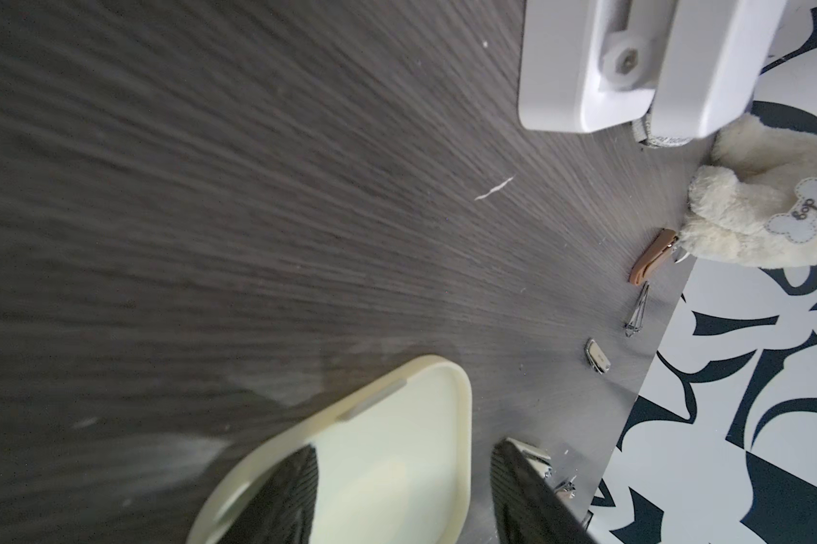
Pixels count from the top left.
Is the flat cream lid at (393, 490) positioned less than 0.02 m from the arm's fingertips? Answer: nope
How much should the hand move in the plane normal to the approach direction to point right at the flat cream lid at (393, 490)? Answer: 0.001 m left, 0.034 m down
